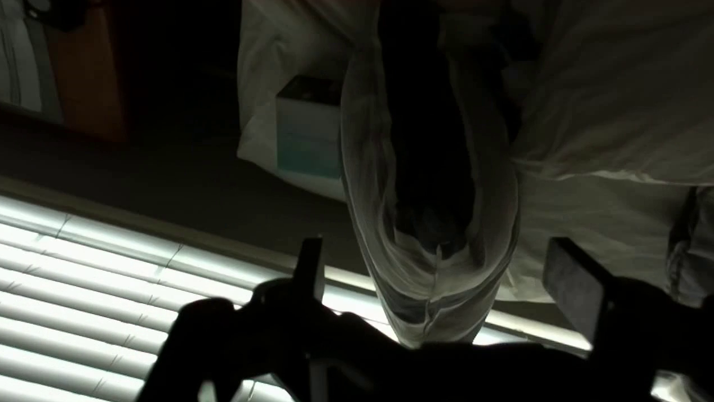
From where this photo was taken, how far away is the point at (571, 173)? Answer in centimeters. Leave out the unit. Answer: 44.1
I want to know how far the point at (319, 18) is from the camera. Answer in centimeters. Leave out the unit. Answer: 65.5
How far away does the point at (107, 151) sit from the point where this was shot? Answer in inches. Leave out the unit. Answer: 38.7
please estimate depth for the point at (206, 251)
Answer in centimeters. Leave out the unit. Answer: 87.8
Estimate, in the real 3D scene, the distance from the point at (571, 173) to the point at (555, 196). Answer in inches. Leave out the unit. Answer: 3.7
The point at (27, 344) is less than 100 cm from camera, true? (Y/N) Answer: Y.
